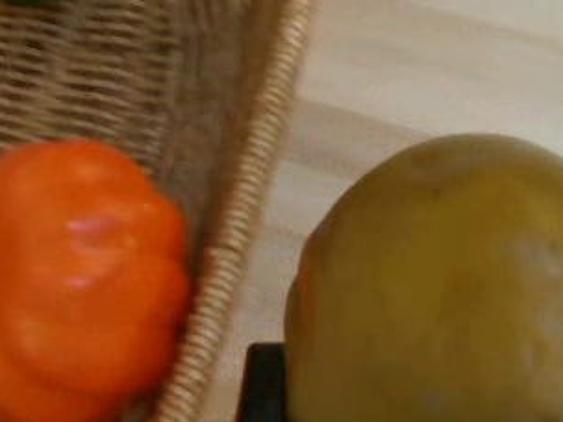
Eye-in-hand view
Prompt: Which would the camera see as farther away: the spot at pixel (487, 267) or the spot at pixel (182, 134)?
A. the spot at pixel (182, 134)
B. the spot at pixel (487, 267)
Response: A

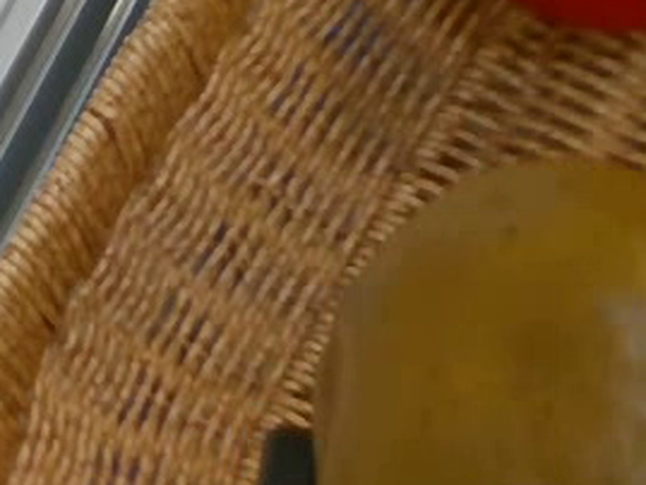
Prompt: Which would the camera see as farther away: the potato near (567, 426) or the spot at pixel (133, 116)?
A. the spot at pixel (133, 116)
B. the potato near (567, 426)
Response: A

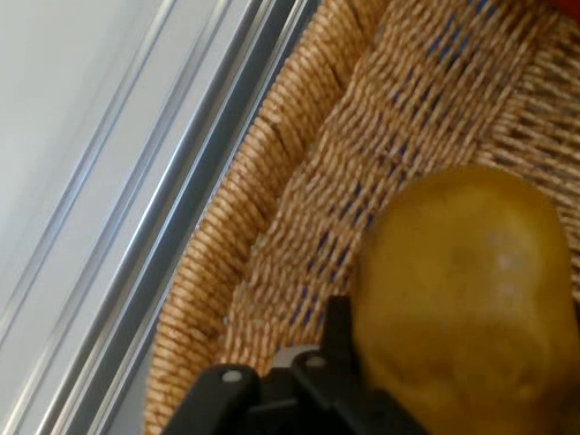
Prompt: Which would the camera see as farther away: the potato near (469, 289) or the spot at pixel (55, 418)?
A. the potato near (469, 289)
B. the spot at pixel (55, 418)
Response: B

